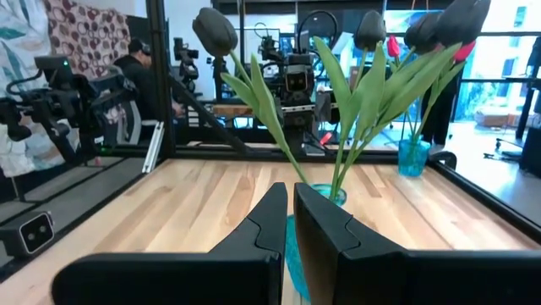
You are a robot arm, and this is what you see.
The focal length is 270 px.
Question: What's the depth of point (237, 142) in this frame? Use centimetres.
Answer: Depth: 77.6 centimetres.

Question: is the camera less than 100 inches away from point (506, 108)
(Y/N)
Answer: N

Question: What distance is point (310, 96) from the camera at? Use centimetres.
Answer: Looks like 59.2 centimetres.

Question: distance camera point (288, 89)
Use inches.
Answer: Looks like 23.3 inches.

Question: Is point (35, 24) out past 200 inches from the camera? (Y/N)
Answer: N

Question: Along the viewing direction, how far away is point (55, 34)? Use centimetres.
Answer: Maybe 294.7 centimetres.

